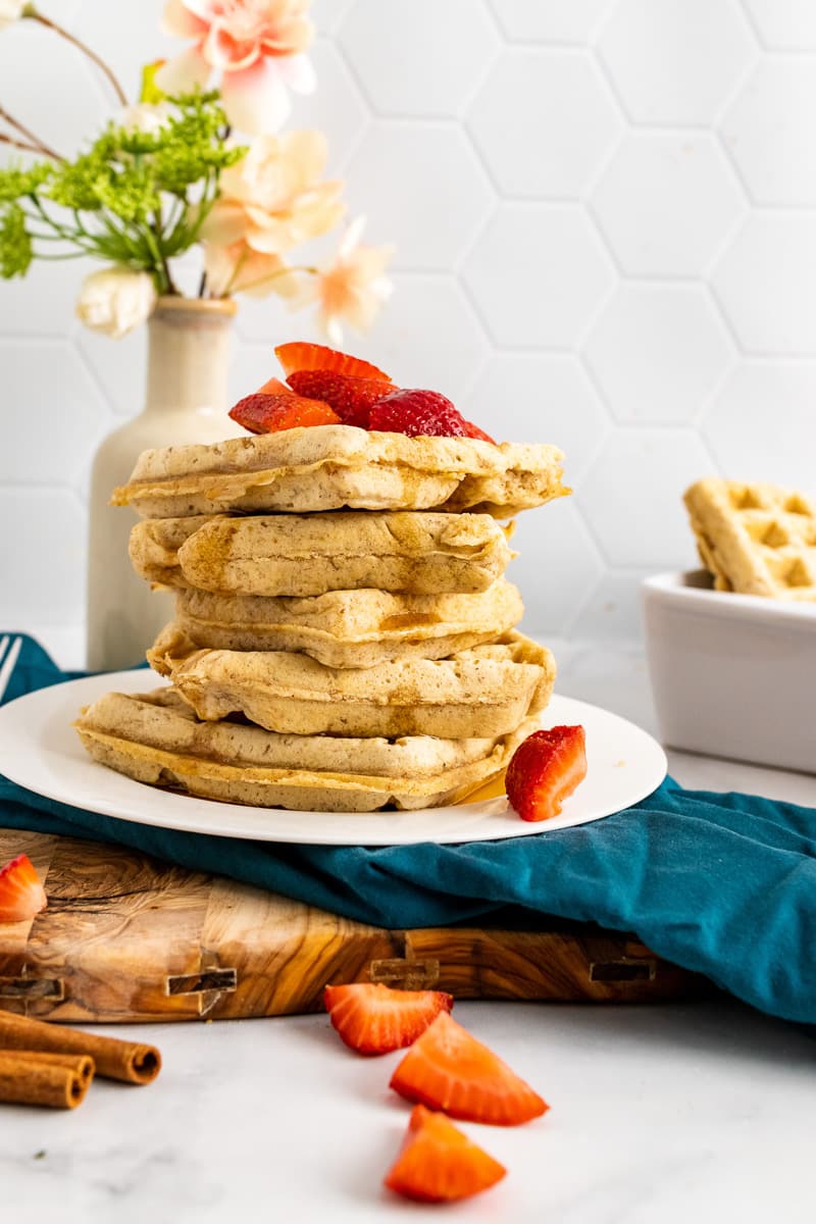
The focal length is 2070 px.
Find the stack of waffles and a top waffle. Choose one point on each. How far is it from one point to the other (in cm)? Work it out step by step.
Stack of waffles: pixel (333, 619), depth ~ 52.2 cm
Top waffle: pixel (344, 476), depth ~ 51.6 cm
Difference across the image ~ 3.6 cm
Depth difference = 52.2 - 51.6 = 0.6 cm
Total distance = sqrt(difference across the image**2 + depth difference**2) = sqrt(3.6**2 + 0.6**2) = 3.6 cm
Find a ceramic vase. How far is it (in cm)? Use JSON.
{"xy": [157, 426], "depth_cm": 73.5}
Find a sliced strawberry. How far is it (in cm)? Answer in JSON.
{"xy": [464, 1078], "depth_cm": 43.8}
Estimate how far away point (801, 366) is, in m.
0.915
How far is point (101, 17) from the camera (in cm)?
85.0
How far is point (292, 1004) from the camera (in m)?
0.479
